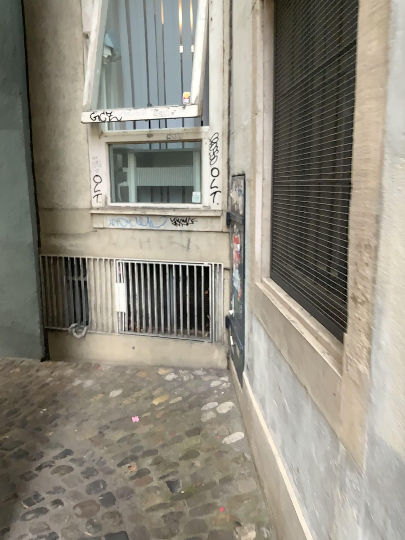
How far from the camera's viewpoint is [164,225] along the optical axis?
10.8ft

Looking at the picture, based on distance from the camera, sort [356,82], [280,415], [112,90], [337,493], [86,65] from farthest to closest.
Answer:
[112,90] → [86,65] → [280,415] → [337,493] → [356,82]

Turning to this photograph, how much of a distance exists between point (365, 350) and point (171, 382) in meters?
2.43

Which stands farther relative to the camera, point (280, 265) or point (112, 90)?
point (112, 90)

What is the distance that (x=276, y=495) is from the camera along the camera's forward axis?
1.71 meters

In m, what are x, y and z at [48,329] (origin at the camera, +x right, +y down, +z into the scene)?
(-1.28, 0.54, 3.79)

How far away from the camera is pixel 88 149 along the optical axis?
11.1 feet

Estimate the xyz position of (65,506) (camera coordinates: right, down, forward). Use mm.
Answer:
(-614, 1092, 2041)

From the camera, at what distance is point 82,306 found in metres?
3.65

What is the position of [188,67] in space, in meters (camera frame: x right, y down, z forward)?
(-0.11, -1.55, 3.56)

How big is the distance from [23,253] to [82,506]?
2.27m

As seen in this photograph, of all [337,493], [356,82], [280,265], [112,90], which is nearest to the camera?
[356,82]

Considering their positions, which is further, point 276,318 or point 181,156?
point 181,156

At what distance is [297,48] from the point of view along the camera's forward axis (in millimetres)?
1660

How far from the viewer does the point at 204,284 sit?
329 cm

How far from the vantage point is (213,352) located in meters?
3.44

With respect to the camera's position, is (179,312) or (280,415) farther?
(179,312)

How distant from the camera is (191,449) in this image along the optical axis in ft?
7.93

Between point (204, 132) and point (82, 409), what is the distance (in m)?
2.00

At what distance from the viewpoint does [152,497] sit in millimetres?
2082

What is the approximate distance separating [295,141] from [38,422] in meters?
2.27

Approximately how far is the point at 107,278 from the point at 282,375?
2.12 metres

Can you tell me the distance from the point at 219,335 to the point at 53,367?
4.58 feet
